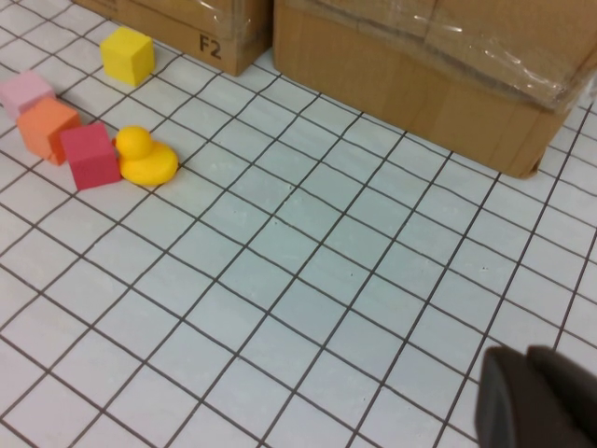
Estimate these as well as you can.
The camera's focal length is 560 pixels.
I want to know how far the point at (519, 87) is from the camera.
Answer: approximately 43.7 cm
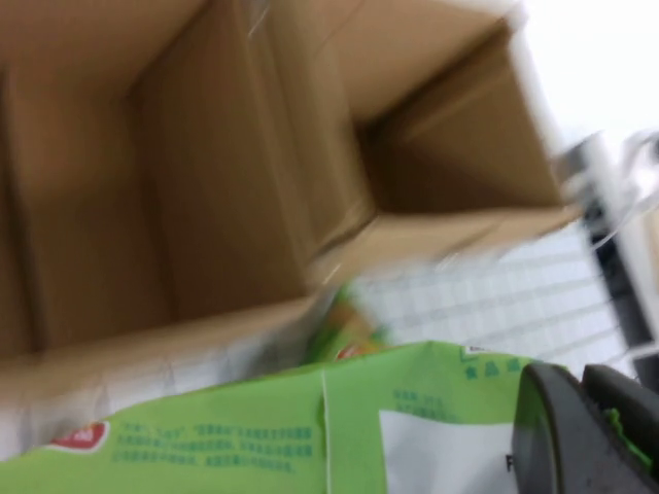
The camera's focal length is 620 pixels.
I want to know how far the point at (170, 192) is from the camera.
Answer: approximately 46.6 cm
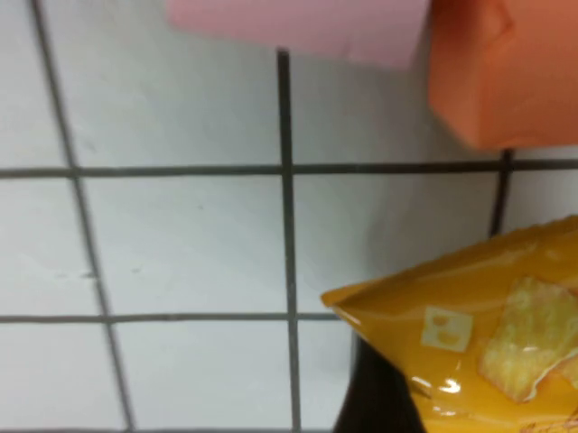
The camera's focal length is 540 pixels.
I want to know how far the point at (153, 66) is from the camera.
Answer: approximately 11.8 cm
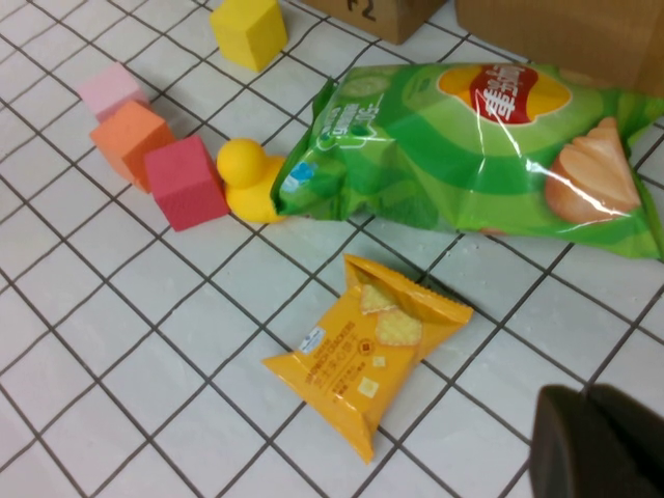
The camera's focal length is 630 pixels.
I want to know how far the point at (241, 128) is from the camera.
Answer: approximately 41.0 cm
